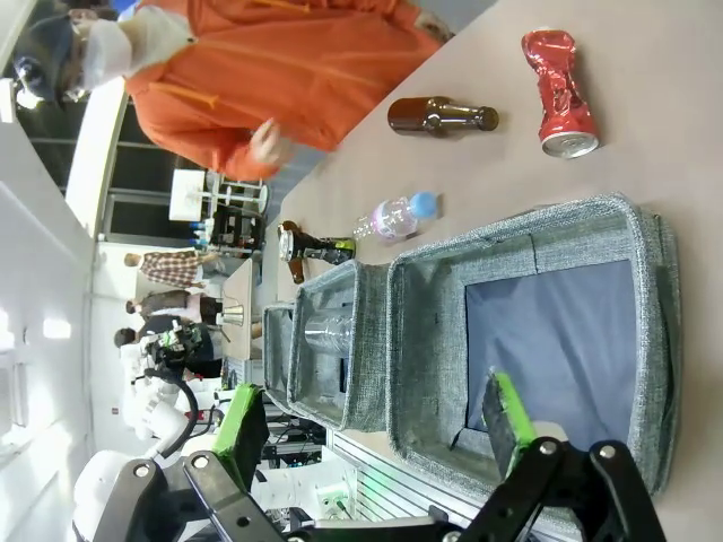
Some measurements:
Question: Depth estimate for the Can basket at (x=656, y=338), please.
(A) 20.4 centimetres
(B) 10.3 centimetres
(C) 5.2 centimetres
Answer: A

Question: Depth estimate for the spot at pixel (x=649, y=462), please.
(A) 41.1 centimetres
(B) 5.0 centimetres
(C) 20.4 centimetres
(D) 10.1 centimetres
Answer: C

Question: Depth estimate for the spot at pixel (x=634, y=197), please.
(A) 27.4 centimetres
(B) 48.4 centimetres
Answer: A

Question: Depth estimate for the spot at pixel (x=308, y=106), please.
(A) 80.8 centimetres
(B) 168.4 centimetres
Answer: A

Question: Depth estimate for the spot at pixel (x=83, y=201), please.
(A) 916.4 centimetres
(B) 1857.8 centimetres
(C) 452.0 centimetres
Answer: C

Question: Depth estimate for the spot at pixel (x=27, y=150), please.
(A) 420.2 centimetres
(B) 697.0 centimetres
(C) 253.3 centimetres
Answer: C

